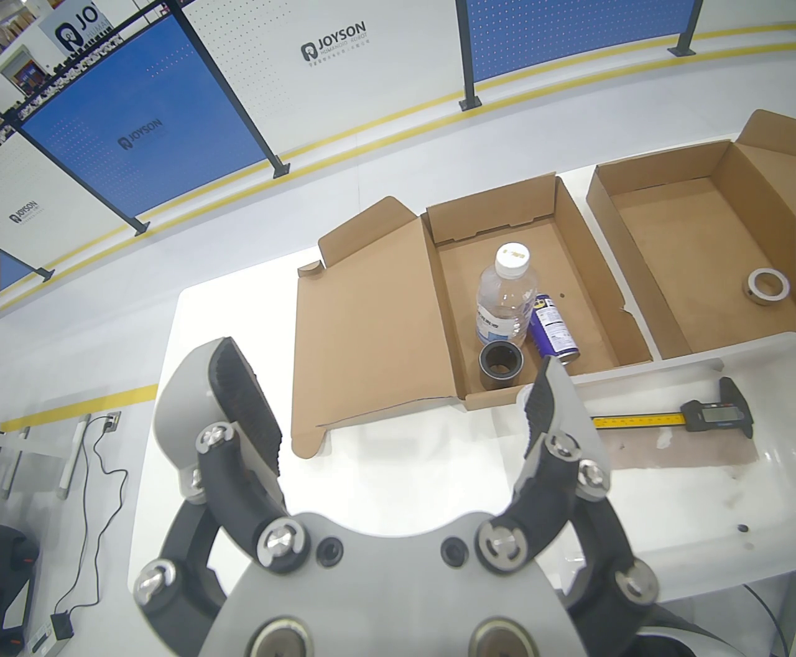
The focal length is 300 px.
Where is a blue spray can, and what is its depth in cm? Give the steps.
Location: (553, 327)
Opposite edges: (533, 340), (564, 323)
Apparent size = sqrt((564 - 533)^2 + (340 - 323)^2) = 35 px
True size: about 4.3 cm
Depth = focal length * true size / apparent size = 300 * 4.3 / 35 = 36.9 cm
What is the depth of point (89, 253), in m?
2.78
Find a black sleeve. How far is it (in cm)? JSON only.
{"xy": [500, 367], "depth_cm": 37.6}
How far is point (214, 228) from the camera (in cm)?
227.0
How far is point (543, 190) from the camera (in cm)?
45.4
